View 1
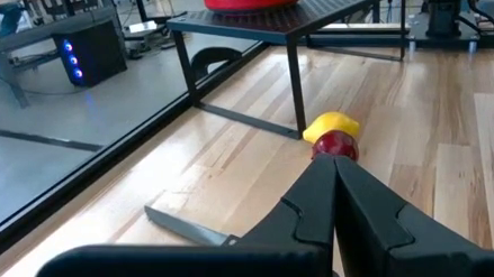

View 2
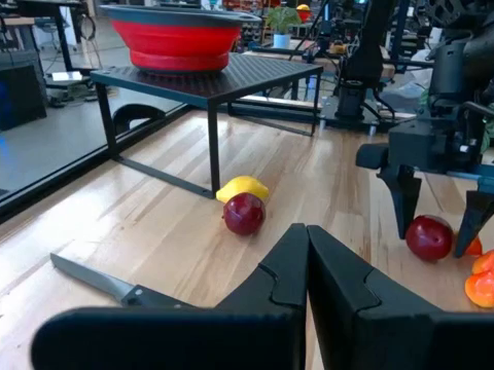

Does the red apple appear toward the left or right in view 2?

Right.

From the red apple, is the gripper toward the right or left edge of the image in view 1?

Left.

